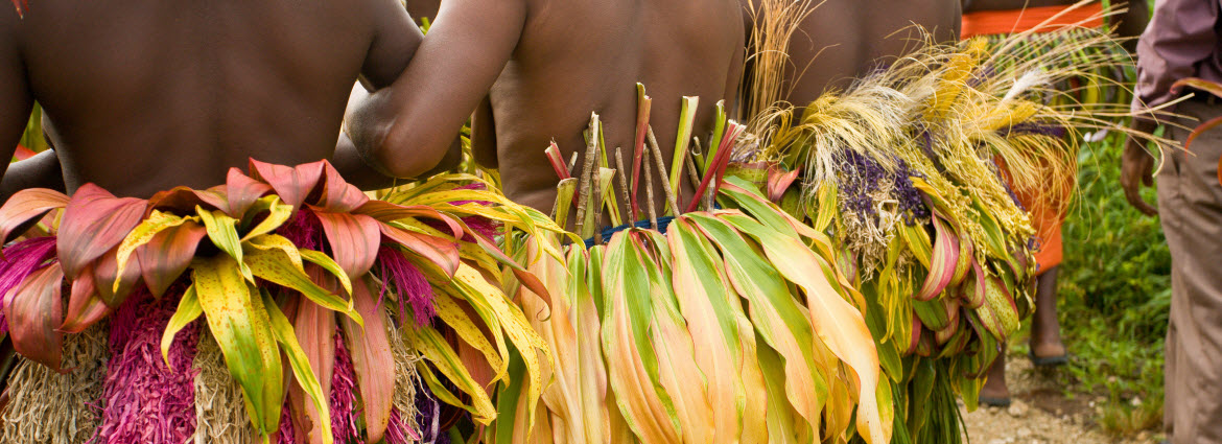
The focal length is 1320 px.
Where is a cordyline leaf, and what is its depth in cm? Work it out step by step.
Pixel: (774, 318)
Opposite edges: (715, 217), (818, 423)
Size in the image = sqrt((818 - 715)^2 + (423 - 217)^2) = 230 px
Actual size ≈ 27.7 cm
Depth = focal length * actual size / size in the image = 1320 * 27.7 / 230 = 159.0 cm
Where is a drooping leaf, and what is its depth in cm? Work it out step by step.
Pixel: (242, 337)
Opposite edges: (211, 257), (277, 428)
Size in the image = sqrt((277 - 211)^2 + (428 - 257)^2) = 183 px
Actual size ≈ 17.8 cm
Depth = focal length * actual size / size in the image = 1320 * 17.8 / 183 = 128.4 cm
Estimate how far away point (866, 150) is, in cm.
185.4
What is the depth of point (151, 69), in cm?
135.9
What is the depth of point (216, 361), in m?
1.310
